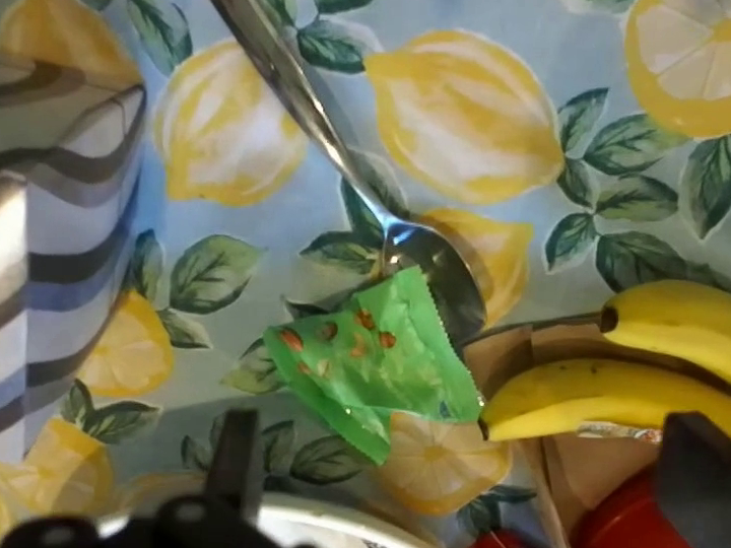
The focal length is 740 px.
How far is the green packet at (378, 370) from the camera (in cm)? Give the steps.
Actual size ≈ 7.5 cm
Edge pixels: (306, 404), (448, 339)
Size in the image = √((448 − 306)² + (404 − 339)²) = 156 px
Distance from the camera = focal length × actual size ÷ size in the image = 740 × 7.5 ÷ 156 = 35.6 cm
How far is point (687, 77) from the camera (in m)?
0.309
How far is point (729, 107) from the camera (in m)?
0.313
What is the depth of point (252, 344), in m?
0.391
